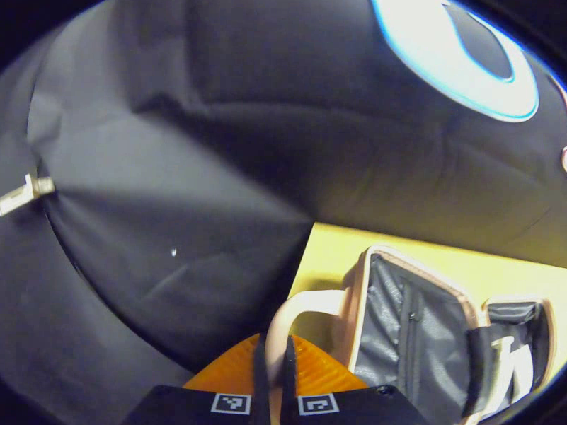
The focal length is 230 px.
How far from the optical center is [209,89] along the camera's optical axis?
0.256m

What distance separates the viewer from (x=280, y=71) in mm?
228

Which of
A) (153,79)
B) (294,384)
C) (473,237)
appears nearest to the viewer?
(294,384)

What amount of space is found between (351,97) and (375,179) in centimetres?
15.5

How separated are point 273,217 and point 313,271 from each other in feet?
0.478

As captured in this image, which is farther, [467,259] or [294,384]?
[467,259]

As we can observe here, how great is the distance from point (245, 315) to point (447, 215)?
1.820 feet

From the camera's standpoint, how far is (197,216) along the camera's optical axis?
1.297ft

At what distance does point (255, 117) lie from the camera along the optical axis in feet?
0.947

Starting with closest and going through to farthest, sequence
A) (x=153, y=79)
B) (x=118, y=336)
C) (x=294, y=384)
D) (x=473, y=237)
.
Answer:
(x=294, y=384) < (x=153, y=79) < (x=118, y=336) < (x=473, y=237)

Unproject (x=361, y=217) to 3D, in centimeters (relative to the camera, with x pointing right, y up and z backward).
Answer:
(15.3, -0.9, -43.5)

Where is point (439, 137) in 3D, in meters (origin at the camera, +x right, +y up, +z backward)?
(0.207, 0.121, -0.240)

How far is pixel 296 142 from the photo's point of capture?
31.6 centimetres

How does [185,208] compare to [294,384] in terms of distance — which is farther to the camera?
[185,208]

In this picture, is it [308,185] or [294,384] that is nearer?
[294,384]

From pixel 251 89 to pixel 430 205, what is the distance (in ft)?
1.154

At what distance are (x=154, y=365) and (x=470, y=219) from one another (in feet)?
2.450

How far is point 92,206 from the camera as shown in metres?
0.266

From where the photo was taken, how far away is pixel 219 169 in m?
0.361

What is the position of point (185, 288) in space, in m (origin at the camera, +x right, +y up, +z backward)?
(-0.215, -0.184, -0.444)

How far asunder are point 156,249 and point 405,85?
0.487 metres

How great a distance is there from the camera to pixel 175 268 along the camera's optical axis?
42.6 cm

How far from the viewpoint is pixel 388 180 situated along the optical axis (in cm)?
33.6
